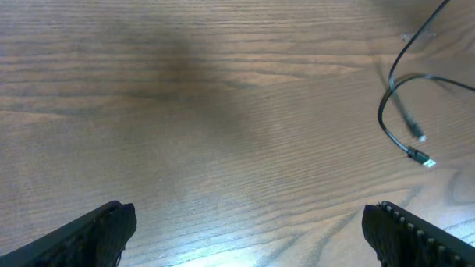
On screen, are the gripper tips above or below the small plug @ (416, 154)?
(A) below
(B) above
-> (A) below
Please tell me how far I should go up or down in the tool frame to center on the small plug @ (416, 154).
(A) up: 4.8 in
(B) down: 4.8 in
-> (B) down: 4.8 in
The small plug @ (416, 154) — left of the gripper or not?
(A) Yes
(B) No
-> (B) No
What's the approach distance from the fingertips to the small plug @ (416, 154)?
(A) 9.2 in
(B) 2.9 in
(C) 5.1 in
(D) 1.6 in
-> (A) 9.2 in
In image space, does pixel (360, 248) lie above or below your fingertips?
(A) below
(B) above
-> (A) below
